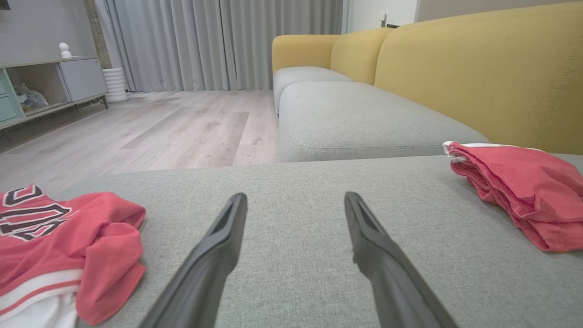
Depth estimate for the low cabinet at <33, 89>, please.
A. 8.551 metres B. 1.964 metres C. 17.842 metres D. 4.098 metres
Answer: B.
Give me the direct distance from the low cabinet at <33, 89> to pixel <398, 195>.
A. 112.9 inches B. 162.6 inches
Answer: A.
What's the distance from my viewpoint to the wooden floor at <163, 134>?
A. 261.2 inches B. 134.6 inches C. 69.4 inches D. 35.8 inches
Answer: C.
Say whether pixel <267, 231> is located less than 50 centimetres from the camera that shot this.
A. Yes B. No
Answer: A.
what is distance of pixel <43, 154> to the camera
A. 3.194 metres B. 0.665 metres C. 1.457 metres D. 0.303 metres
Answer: C.
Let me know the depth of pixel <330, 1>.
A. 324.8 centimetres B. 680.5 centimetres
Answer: A.
